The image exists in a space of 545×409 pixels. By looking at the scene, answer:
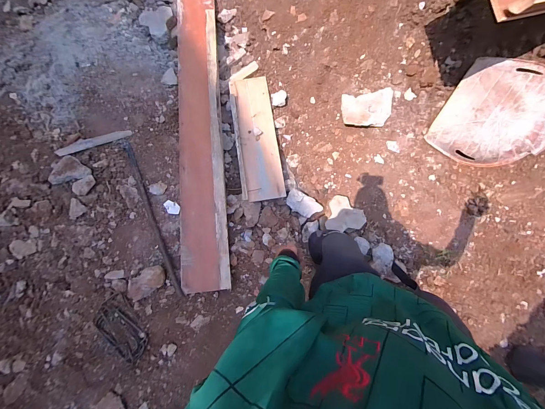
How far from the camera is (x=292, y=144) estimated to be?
151.2cm

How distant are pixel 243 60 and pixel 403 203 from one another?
1238 millimetres

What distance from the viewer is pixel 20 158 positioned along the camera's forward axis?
1.293 metres

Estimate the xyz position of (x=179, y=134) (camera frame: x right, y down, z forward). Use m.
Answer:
(-0.488, -0.368, 1.375)

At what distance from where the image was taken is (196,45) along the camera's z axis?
58.04 inches

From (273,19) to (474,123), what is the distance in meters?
1.155

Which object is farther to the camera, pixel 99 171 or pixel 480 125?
pixel 99 171

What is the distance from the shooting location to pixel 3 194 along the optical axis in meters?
1.256

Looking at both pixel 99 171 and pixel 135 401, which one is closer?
pixel 135 401

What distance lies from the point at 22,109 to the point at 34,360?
120.8cm

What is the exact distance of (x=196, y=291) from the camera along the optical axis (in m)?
1.155

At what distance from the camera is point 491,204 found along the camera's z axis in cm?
118.0

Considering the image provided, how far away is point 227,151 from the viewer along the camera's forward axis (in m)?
1.492

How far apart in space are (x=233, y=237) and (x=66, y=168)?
87.8 centimetres

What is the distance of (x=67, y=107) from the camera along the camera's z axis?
137.0cm

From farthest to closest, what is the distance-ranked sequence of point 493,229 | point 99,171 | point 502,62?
point 99,171, point 493,229, point 502,62

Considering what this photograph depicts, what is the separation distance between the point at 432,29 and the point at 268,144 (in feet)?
3.078

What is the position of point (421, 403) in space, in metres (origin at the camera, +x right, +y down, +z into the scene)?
(0.115, 0.154, 0.202)

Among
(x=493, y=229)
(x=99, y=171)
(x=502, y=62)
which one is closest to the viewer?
(x=502, y=62)

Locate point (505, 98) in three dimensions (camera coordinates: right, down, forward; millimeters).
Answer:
(923, -420, 1036)

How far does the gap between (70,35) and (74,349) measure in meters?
1.668

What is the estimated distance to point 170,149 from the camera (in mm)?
1369

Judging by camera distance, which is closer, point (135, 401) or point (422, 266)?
point (135, 401)
